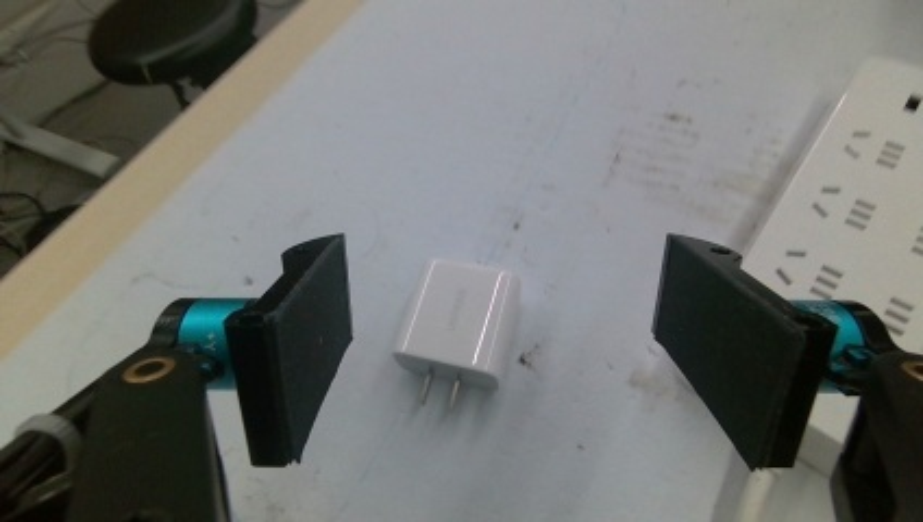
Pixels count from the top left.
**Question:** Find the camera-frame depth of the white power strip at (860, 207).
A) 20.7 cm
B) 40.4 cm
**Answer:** A

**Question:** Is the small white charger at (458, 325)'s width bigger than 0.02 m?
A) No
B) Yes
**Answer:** B

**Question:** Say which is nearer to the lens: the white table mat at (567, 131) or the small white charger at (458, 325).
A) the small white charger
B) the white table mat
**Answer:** A

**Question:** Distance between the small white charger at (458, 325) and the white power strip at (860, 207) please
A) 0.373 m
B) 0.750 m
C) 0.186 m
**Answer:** C

